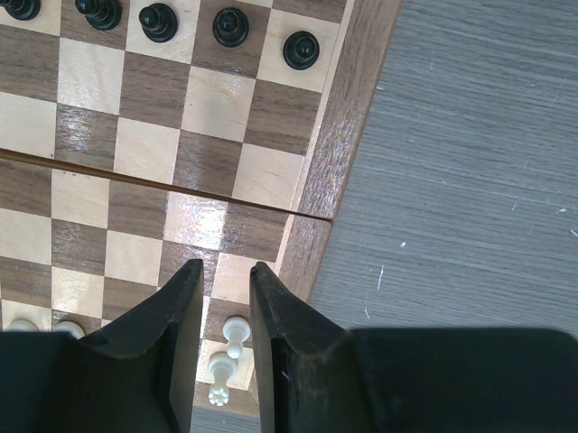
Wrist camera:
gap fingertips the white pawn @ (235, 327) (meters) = 0.083
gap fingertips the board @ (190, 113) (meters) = 0.080
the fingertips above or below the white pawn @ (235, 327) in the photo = above
